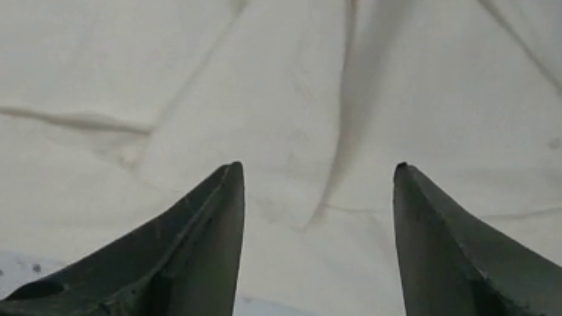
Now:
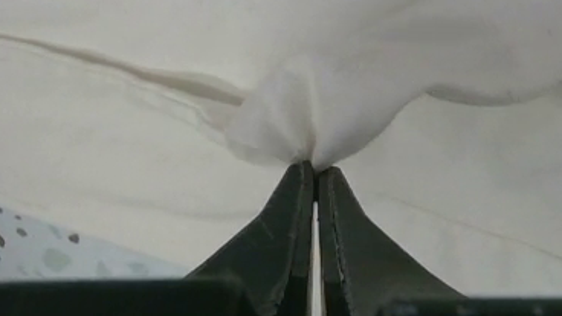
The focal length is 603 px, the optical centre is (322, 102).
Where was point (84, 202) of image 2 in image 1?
[33, 231]
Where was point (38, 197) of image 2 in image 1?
[1, 234]
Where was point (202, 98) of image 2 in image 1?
[92, 131]
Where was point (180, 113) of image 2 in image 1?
[82, 145]
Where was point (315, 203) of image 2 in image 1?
on the gripper
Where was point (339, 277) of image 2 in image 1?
on the gripper
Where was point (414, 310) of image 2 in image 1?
on the gripper
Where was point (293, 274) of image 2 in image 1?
on the gripper
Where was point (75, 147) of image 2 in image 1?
[19, 185]
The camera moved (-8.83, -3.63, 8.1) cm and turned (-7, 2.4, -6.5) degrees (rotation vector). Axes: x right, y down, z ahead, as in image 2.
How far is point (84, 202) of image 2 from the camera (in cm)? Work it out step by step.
Match in image 1: (33, 231)
Lens distortion: small
Without the rotation = (33, 231) rotated by (7, -2.4, 6.5) degrees = (-3, 123)
Shift in x = -3 - 84 = -87 px
Pixels from centre = -3 - 322 = -325 px
Depth = (focal length × move right - pixels from centre × move ahead) / shift = (603 × (-8.83) - (-325) × 8.1) / (-87) = (-5324.49 - (-2632.5)) / (-87) = -2691.99 / (-87) = 30.9 cm
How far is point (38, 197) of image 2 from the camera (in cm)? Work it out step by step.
Match in image 1: (1, 234)
Lens distortion: small
Without the rotation = (1, 234) rotated by (7, -2.4, 6.5) degrees = (-36, 122)
Shift in y = 122 - 197 = -75 px
Pixels from centre = 122 - 102 = 20 px
Depth = (focal length × move down - pixels from centre × move ahead) / shift = (603 × (-3.63) - 20 × 8.1) / (-75) = (-2188.89 - 162) / (-75) = -2350.89 / (-75) = 31.3 cm
